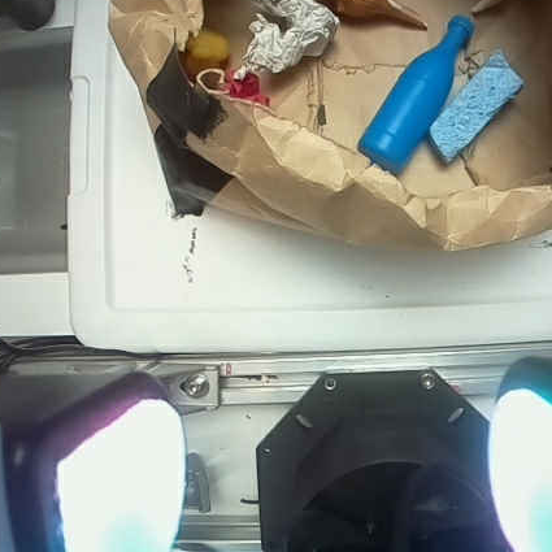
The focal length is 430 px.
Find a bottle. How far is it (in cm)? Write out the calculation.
Position in the image: (412, 107)
Edges: (399, 77), (443, 104)
Size in pixels = √((443 − 399)² + (104 − 77)²) = 52 px
True size ≈ 3.3 cm
Distance = focal length × true size / size in pixels = 430 × 3.3 / 52 = 27.3 cm
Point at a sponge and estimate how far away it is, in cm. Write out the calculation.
Position in the image: (495, 83)
Edges: (435, 146), (510, 68)
Size in pixels = √((510 − 435)² + (146 − 68)²) = 108 px
True size ≈ 7.0 cm
Distance = focal length × true size / size in pixels = 430 × 7.0 / 108 = 27.9 cm
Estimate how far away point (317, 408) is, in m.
0.262
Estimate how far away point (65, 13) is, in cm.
29.3
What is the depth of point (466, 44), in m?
0.285
